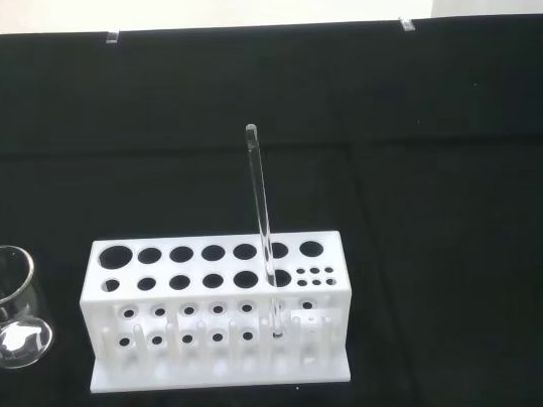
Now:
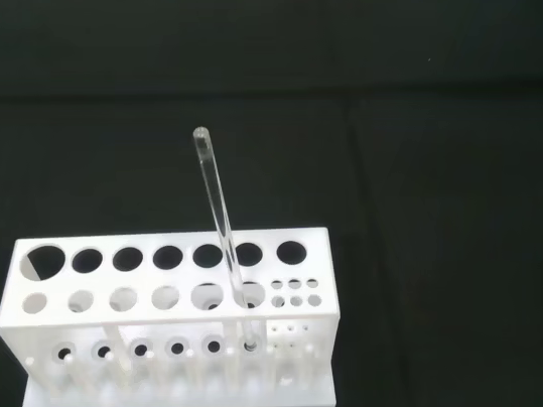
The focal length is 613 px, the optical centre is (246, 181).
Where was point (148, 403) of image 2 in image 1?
[195, 377]
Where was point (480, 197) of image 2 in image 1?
[464, 224]
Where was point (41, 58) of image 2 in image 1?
[96, 124]
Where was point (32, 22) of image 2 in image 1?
[88, 97]
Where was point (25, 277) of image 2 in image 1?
[102, 267]
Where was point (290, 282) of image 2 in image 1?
[311, 269]
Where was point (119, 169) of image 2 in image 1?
[163, 205]
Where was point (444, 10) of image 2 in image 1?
[429, 85]
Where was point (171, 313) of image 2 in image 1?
[218, 290]
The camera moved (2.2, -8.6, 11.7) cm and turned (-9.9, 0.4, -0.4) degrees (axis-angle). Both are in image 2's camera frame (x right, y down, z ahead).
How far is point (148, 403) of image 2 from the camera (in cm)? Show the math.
Same point in image 1: (195, 377)
Lens distortion: small
Corrected for the turn = (195, 377) rotated by (9.9, -0.4, 0.4) degrees = (192, 265)
Shift in y = 265 - 403 = -138 px
Pixels from centre = 265 - 181 = 84 px
Depth = (focal length * move down - pixels from centre * move ahead) / shift = (613 * (-8.6) - 84 * 11.7) / (-138) = (-5271.8 - 982.8) / (-138) = -6254.6 / (-138) = 45.3 cm
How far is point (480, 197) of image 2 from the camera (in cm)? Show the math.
Same point in image 1: (464, 224)
Lens distortion: small
Corrected for the turn = (464, 224) rotated by (9.9, -0.4, 0.4) degrees = (460, 119)
Shift in y = 119 - 197 = -78 px
Pixels from centre = 119 - 181 = -62 px
Depth = (focal length * move down - pixels from centre * move ahead) / shift = (613 * (-8.6) - (-62) * 11.7) / (-78) = (-5271.8 - (-725.4)) / (-78) = -4546.4 / (-78) = 58.3 cm
